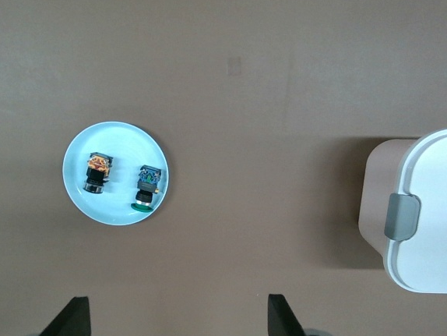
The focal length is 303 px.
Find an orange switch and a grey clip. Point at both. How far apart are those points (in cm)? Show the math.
Orange switch: pixel (98, 172), depth: about 51.5 cm
Grey clip: pixel (403, 216), depth: about 40.8 cm
Difference across the image: about 45.5 cm
Depth difference = 51.5 - 40.8 = 10.7 cm
Straight-line distance = sqrt(difference across the image^2 + depth difference^2) = sqrt(45.5^2 + 10.7^2) = 46.7 cm
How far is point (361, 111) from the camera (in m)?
0.526
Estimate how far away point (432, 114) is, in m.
0.528
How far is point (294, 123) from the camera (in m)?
0.530
